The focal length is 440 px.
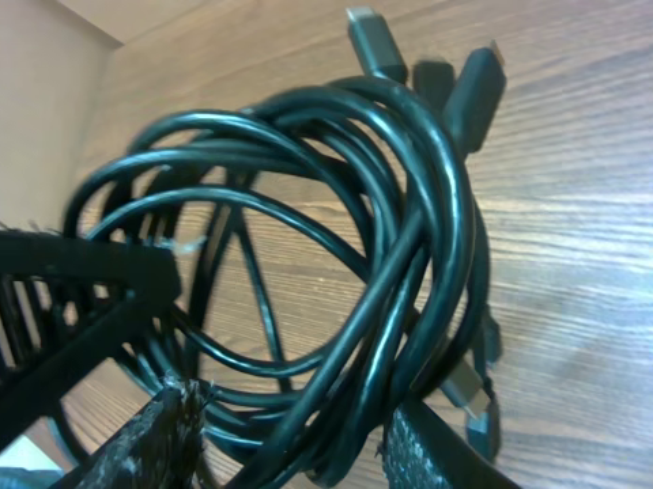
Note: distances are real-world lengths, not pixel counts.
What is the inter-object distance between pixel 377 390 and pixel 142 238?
77 mm

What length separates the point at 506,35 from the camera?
0.405 metres

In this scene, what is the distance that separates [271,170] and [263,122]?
12mm

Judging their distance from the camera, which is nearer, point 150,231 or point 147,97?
point 150,231

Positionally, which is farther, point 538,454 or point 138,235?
point 538,454

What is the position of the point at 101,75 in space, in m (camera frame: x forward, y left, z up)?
(0.943, 0.501, 0.377)

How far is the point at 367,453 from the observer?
38.3 cm

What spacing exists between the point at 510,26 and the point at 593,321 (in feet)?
0.871

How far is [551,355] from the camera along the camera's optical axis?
0.324 m

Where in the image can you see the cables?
(389,231)

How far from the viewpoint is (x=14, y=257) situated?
9.7 cm

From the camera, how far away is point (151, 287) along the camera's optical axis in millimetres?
121

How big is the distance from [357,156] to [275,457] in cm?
7.1

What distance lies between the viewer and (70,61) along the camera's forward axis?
0.892 metres

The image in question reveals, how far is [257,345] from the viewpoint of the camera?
0.486 m

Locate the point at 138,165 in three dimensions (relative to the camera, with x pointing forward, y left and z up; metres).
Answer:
(0.109, 0.048, 0.020)

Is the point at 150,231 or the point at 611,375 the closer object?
the point at 150,231

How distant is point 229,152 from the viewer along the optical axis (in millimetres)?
108
